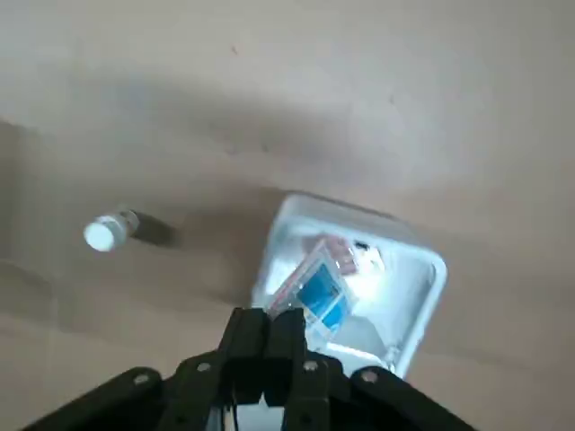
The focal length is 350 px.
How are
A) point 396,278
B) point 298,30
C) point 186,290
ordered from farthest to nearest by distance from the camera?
1. point 186,290
2. point 396,278
3. point 298,30

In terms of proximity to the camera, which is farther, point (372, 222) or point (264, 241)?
point (264, 241)

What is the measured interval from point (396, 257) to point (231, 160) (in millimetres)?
213

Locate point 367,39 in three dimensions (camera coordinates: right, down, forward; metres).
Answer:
(0.077, -0.180, 0.346)

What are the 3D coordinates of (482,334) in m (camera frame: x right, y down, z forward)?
(0.240, 0.145, 0.432)

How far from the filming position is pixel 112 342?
0.453 meters

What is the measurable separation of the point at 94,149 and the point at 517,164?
0.465 m

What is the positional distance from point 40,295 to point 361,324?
40.3cm

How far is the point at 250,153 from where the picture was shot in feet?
1.250

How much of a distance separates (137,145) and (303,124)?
0.185 m

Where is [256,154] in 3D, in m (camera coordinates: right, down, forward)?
(-0.037, -0.071, 0.381)

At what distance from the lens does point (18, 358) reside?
465mm

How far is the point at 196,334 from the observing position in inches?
17.53

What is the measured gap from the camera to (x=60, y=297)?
1.436 feet

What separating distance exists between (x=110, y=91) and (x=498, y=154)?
42.2 cm

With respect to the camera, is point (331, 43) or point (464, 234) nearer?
point (331, 43)

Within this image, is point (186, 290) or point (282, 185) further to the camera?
point (186, 290)

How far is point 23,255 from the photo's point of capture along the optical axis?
42.4 cm

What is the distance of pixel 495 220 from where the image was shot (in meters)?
0.392

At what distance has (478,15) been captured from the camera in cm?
33.7

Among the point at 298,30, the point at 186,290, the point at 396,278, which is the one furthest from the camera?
the point at 186,290

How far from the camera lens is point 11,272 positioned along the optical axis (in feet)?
1.413

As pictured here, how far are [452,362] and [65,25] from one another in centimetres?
59.0
